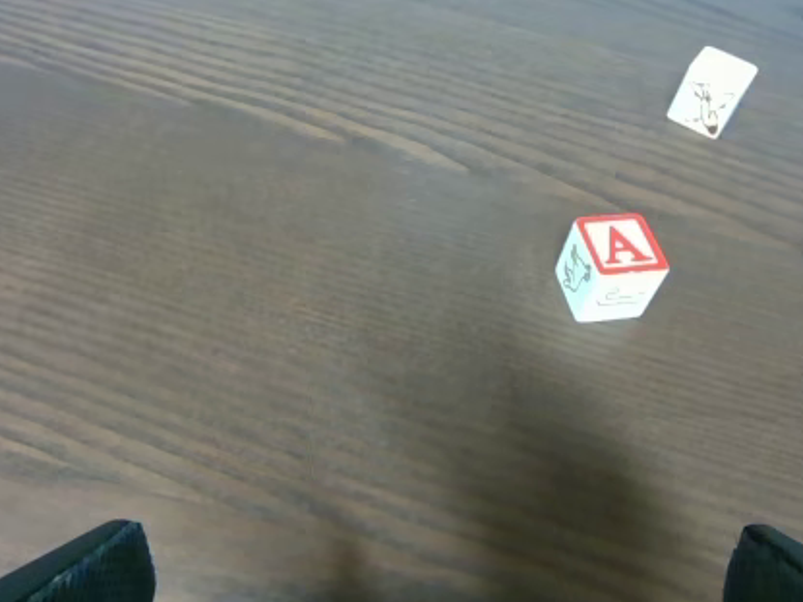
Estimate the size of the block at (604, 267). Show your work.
Actual span ≈ 4.3 cm
Edges: (556, 271), (666, 262)
Span in the image = sqrt((666 - 556)^2 + (271 - 262)^2) = 110 px
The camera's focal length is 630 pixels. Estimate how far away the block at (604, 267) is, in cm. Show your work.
Depth = focal length * actual span / span in the image = 630 * 4.3 / 110 = 24.6 cm
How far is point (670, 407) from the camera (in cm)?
23.6
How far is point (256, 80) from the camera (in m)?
0.316
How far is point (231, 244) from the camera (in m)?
0.254
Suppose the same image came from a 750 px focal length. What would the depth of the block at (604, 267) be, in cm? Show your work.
Depth = focal length * actual span / span in the image = 750 * 4.3 / 110 = 29.3 cm
